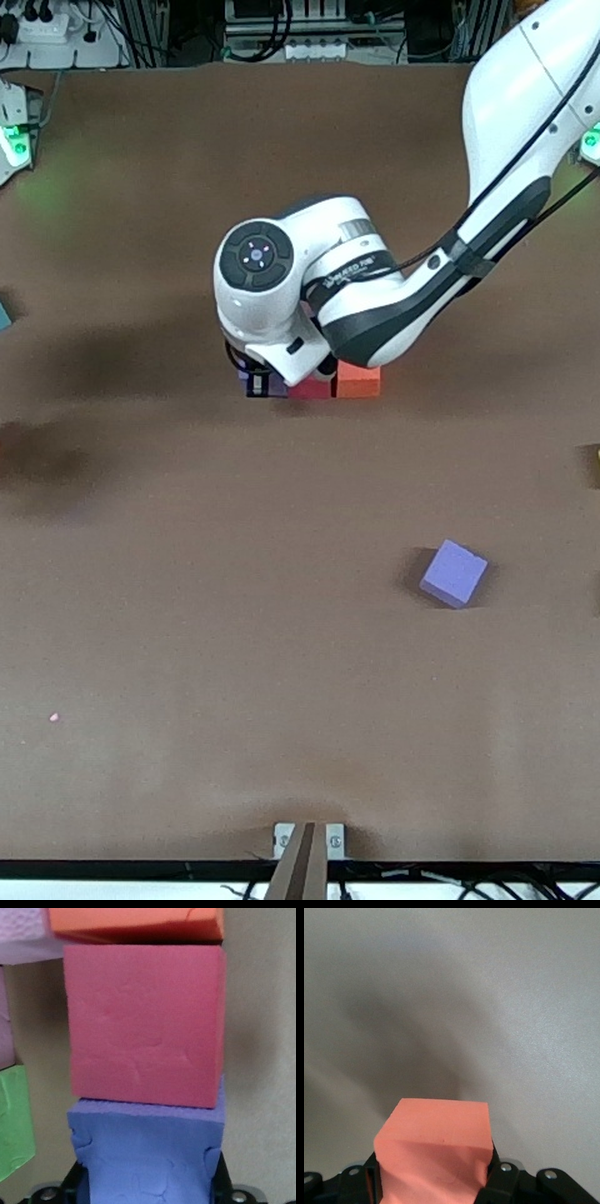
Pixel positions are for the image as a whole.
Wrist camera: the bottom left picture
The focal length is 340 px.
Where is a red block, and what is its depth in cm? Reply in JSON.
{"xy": [144, 1036], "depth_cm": 12.3}
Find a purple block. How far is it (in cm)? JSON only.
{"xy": [144, 1177], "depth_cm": 13.1}
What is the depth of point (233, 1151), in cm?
19.3
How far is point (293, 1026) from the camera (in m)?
0.172
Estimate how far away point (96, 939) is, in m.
0.133
